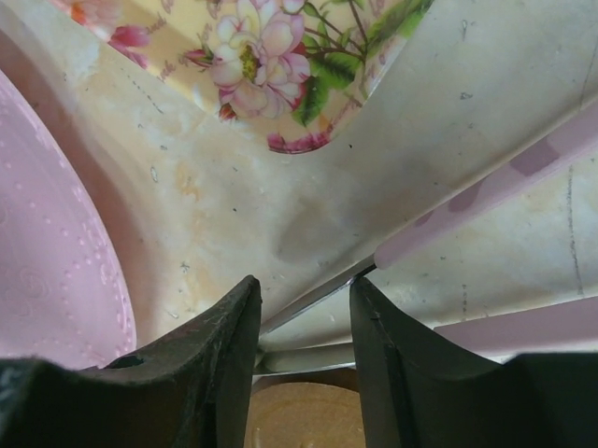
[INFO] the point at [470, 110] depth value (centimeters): 12
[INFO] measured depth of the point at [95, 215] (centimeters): 16
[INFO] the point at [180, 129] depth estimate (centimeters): 15
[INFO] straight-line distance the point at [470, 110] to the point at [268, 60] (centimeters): 6
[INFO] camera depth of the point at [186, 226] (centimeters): 17
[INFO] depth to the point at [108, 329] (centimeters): 21
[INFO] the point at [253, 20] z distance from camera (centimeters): 12
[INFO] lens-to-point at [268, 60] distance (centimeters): 13
